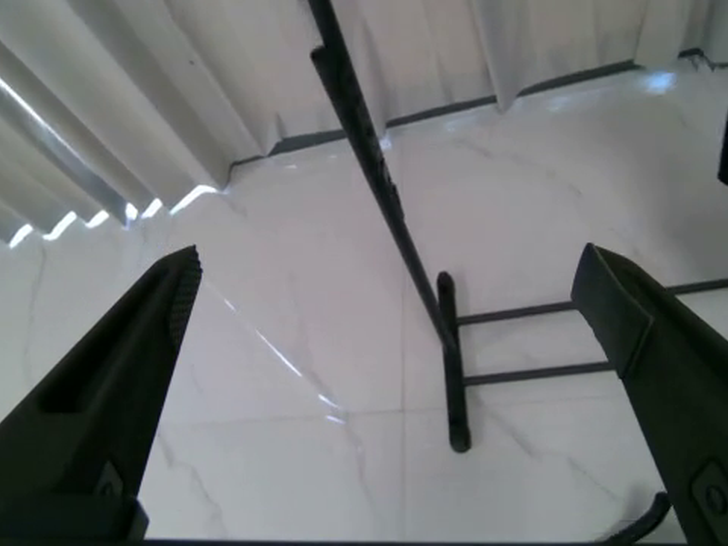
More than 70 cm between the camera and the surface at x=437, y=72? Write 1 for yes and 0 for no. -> 1
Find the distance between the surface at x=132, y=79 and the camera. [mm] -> 1302 mm
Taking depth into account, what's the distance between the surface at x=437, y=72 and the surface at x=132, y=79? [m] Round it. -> 0.84 m
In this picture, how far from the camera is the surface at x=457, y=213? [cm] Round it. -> 127 cm
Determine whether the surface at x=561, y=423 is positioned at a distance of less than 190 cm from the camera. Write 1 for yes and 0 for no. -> 1
